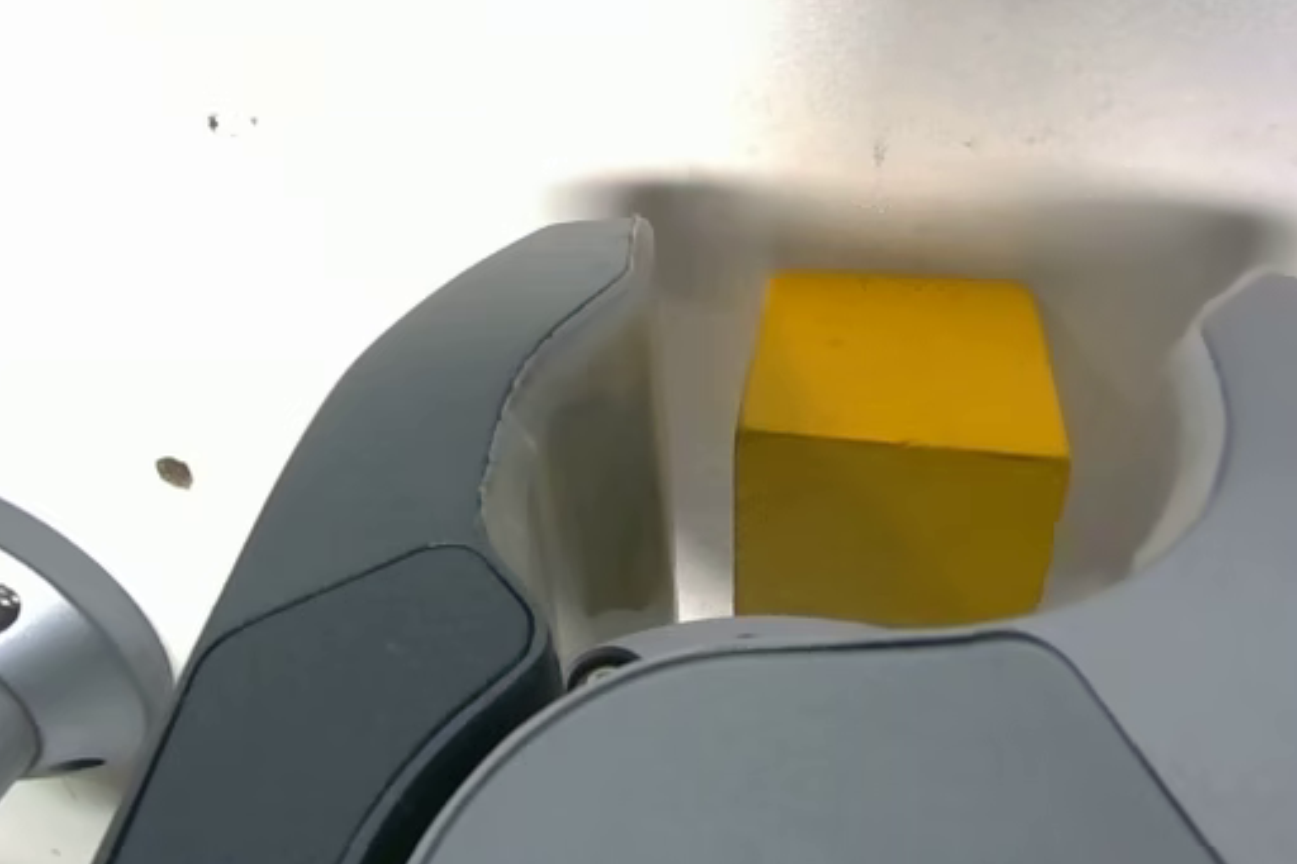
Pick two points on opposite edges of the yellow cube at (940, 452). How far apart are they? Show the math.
Physical size ~ 3.9 cm
Edges: (738, 443), (1067, 459)
Apparent size = sqrt((1067 - 738)**2 + (459 - 443)**2) = 329 px
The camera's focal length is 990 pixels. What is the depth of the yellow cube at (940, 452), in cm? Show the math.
Distance from the camera = focal length * physical size / apparent size = 990 * 3.9 / 329 = 11.7 cm
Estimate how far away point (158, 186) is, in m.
0.171
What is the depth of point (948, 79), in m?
0.134
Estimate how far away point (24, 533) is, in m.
0.229
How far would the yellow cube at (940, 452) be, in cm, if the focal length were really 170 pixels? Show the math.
Distance from the camera = focal length * physical size / apparent size = 170 * 3.9 / 329 = 2.0 cm
